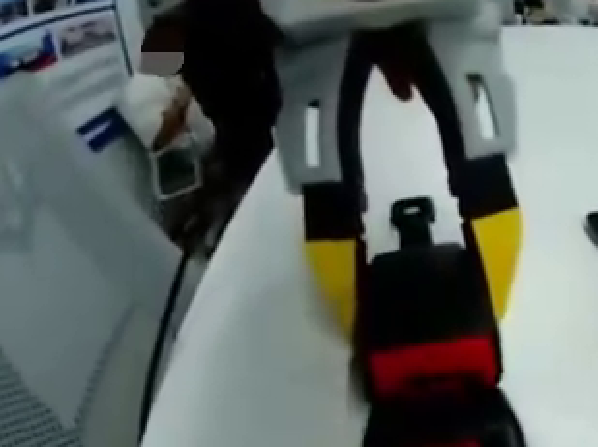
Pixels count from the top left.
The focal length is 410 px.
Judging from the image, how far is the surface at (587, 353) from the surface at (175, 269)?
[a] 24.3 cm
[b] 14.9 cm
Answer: a
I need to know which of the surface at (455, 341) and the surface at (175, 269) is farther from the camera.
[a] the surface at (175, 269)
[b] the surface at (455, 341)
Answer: a
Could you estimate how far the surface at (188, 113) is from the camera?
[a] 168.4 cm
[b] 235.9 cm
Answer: a
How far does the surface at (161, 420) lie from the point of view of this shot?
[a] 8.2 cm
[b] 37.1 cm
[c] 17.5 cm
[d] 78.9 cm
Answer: c
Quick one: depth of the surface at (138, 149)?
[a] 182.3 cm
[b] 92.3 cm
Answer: a
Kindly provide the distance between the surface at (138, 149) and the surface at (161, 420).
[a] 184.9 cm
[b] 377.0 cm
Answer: a
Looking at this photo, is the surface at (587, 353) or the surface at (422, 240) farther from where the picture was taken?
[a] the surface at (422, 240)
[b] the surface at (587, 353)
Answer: a
